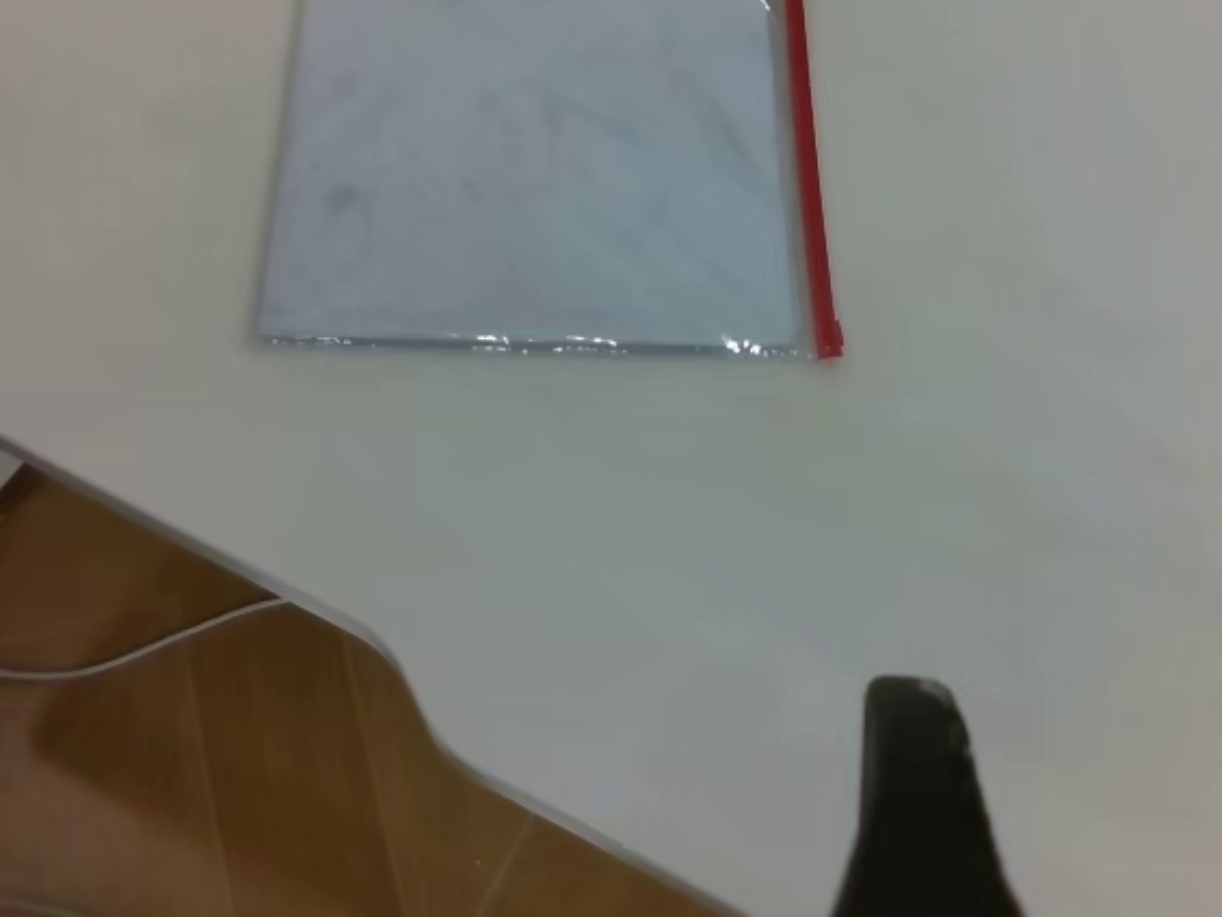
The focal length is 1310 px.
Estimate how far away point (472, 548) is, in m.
0.48
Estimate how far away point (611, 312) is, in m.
0.54
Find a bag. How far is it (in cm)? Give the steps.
Pixel: (541, 120)
Edge pixels: (286, 108), (812, 120)
Span in the image = √((812 - 286)² + (120 - 108)²) = 526 px
Actual span ≈ 22.9 cm
Depth = focal length · actual span / span in the image = 1310 · 22.9 / 526 = 57.0 cm
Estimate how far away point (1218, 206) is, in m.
0.59
